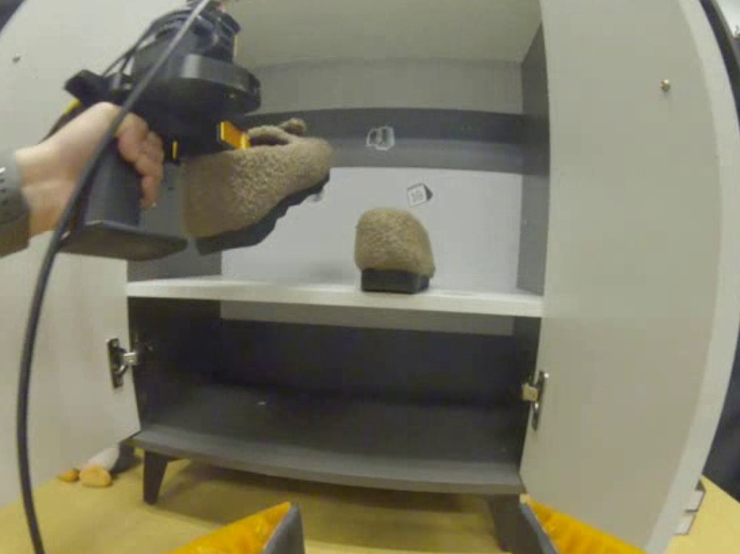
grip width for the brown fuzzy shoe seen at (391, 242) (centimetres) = 7.1
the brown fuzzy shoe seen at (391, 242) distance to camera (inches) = 15.1
